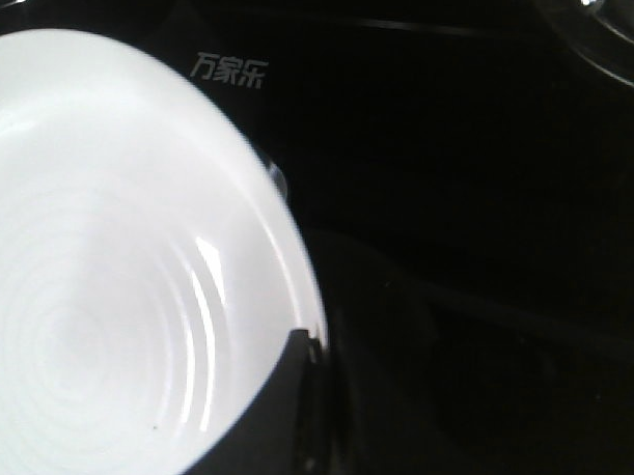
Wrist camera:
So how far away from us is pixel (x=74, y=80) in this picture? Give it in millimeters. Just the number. 135
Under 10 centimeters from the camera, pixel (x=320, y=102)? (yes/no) No
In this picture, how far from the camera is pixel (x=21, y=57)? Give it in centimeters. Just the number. 13.6
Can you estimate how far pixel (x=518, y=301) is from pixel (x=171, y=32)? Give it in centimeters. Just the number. 22.8
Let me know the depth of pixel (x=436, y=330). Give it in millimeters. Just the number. 205
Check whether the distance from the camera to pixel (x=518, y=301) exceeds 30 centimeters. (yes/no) No
